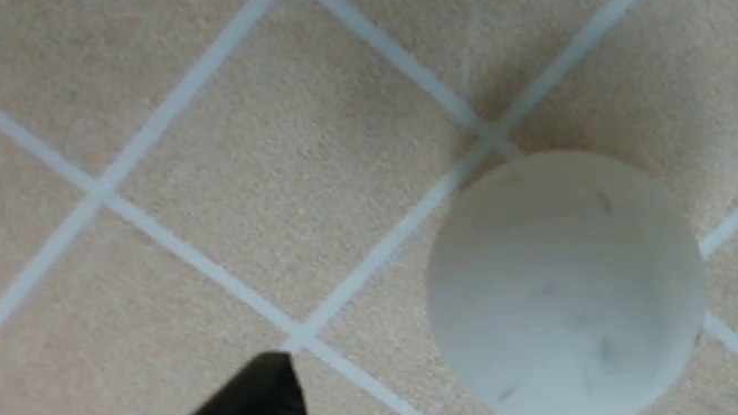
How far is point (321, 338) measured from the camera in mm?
173

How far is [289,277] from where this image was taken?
0.168m

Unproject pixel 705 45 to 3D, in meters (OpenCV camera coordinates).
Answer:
(0.050, -0.024, 0.146)

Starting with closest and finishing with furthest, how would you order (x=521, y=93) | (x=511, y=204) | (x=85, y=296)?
(x=511, y=204) → (x=521, y=93) → (x=85, y=296)

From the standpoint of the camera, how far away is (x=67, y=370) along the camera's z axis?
0.179m

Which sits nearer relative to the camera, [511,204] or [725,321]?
[511,204]

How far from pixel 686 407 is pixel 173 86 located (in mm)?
101

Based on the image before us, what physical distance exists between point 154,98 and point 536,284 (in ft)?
0.220

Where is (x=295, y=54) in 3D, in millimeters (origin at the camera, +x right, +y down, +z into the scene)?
(-11, -23, 153)

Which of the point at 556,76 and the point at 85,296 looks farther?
the point at 85,296

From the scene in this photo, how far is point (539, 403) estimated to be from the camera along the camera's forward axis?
0.130 metres

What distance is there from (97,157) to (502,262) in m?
0.069

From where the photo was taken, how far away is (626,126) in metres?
0.152

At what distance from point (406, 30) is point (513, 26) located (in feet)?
0.052

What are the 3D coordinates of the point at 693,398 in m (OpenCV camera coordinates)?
(0.056, 0.033, 0.171)

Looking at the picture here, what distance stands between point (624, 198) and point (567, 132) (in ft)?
0.086

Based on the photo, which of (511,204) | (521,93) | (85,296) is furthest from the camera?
(85,296)

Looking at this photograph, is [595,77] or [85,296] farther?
[85,296]

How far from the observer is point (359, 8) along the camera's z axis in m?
0.149

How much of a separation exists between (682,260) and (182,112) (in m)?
0.078

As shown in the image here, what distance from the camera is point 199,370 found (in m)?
0.177

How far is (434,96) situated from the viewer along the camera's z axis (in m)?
0.153

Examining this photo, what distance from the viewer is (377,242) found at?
0.164 meters
